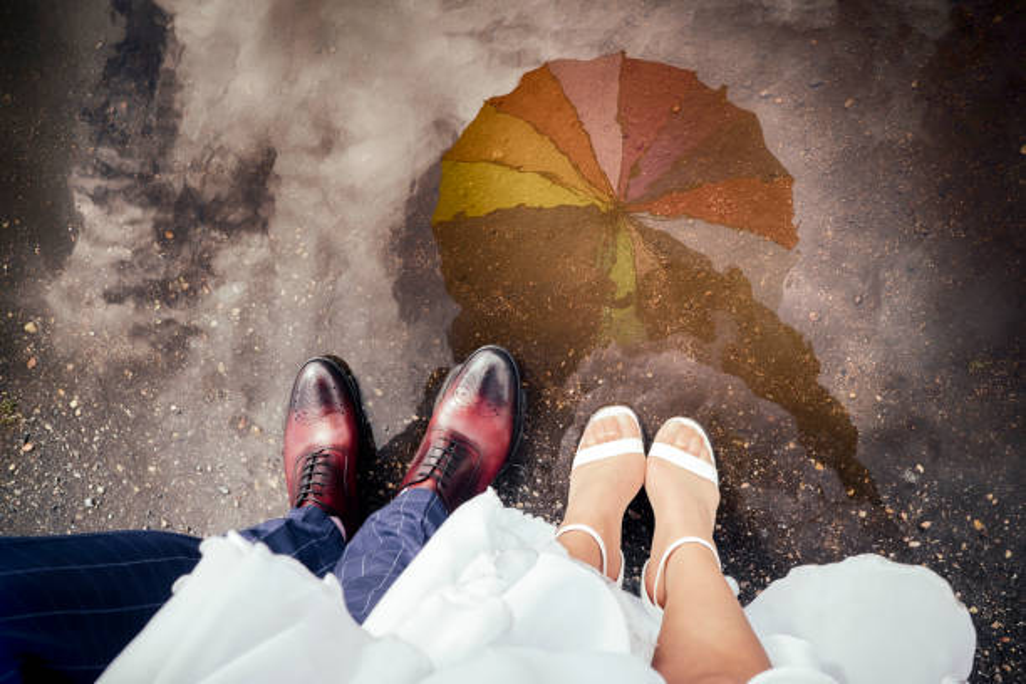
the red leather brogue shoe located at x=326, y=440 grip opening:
9.9 cm.
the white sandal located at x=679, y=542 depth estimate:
62.2 cm.
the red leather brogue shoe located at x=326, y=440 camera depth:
71.4 cm.
